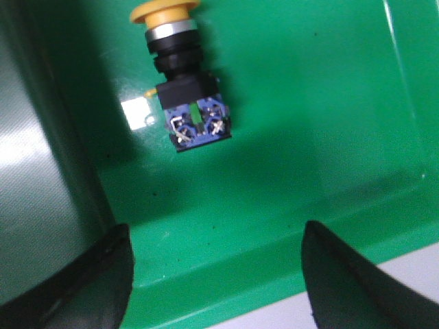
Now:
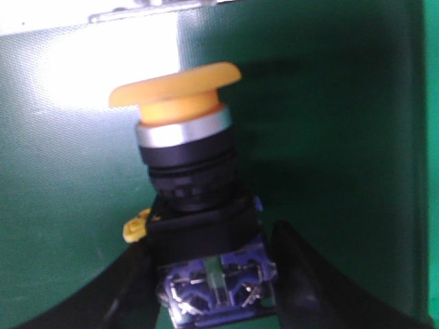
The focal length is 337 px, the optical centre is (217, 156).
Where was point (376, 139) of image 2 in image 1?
out of view
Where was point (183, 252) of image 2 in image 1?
moved
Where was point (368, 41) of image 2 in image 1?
out of view
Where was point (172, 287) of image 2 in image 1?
moved
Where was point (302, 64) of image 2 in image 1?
out of view
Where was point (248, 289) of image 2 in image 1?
moved
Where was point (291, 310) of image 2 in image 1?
on the gripper
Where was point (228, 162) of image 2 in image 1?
moved
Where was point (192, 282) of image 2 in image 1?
moved
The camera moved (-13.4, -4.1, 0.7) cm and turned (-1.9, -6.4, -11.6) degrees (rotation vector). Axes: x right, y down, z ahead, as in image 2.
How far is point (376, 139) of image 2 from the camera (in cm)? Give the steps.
Match in image 1: out of view, so can't triangulate
Depth ≈ 13.8 cm
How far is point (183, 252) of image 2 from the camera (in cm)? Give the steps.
Match in image 1: it moved, so can't triangulate
Depth ≈ 9.0 cm
